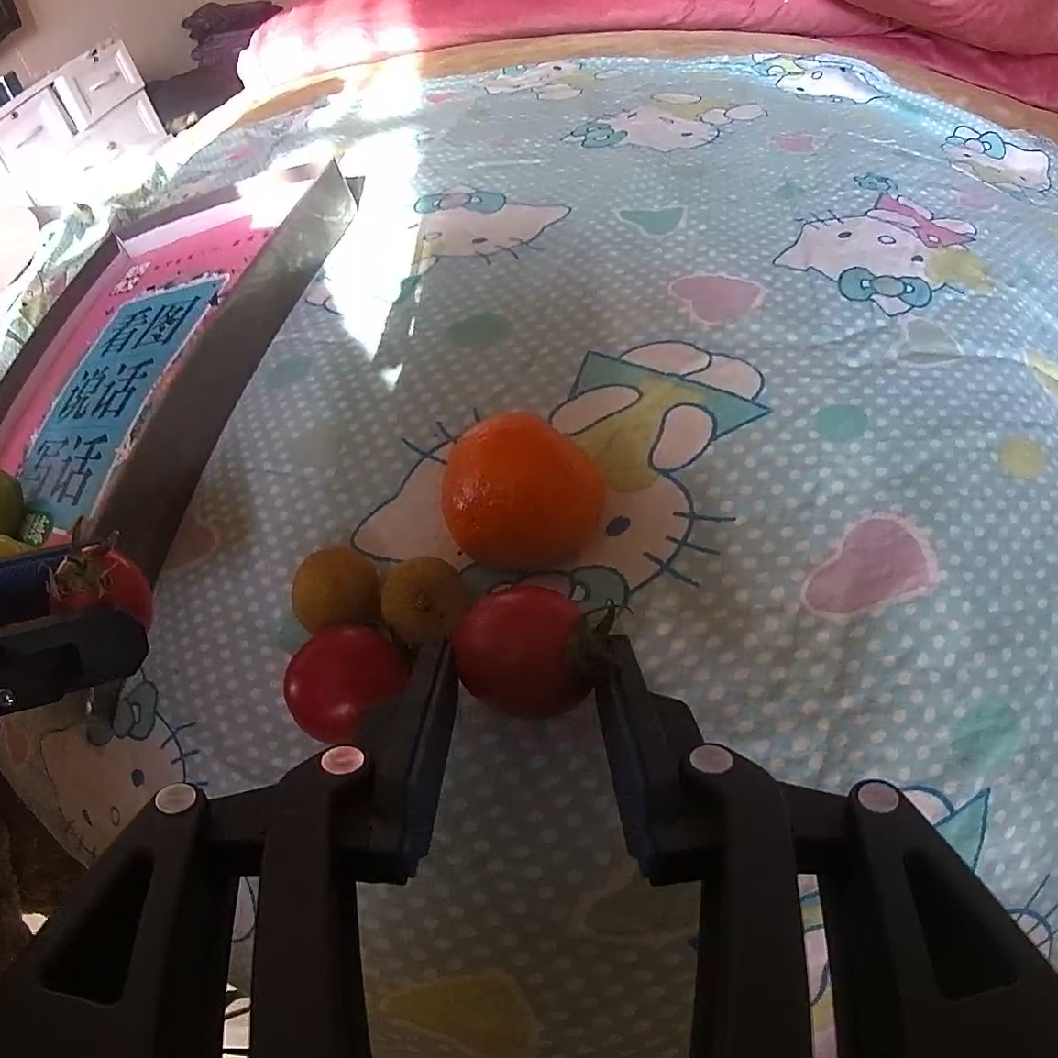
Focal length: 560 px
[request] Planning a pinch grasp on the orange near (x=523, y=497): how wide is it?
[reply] about 4.2 cm
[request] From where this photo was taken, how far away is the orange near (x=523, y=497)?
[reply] about 13.4 cm
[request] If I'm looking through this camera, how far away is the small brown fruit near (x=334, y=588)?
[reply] about 14.2 cm
